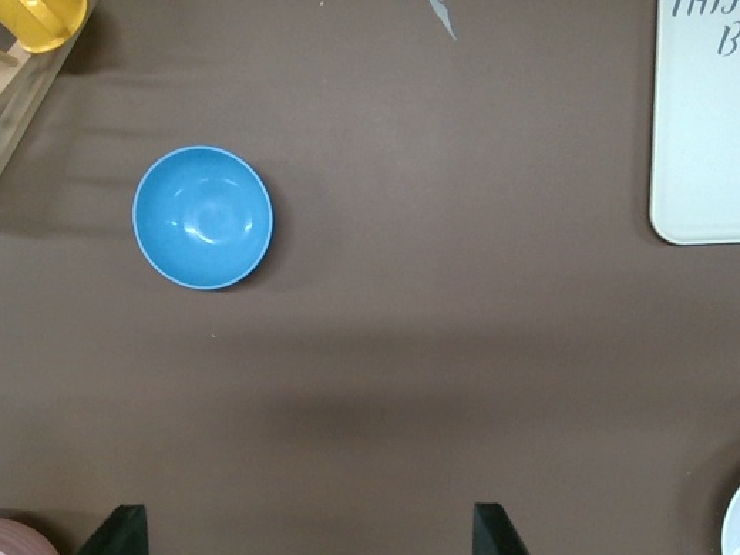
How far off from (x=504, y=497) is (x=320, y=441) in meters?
0.21

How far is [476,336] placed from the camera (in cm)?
57.5

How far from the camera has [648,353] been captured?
57.4 centimetres

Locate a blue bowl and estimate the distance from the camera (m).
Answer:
(202, 218), 0.557 m

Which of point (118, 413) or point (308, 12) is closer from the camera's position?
point (308, 12)

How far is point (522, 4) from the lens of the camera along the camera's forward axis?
0.55 metres

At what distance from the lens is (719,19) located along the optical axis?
54.4 centimetres

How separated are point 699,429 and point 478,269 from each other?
0.29 m

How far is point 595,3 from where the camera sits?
54.5 centimetres

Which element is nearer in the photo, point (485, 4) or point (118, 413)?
point (485, 4)

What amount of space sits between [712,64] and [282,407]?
54.4 cm

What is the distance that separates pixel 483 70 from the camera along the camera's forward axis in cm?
55.1

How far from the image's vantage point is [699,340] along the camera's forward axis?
0.57 metres

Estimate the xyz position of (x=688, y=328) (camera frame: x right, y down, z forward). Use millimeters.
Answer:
(325, 52, 571)

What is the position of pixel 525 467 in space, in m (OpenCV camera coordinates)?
(0.167, 0.204, 0.587)

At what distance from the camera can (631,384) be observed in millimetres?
578

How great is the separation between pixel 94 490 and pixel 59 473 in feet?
0.15
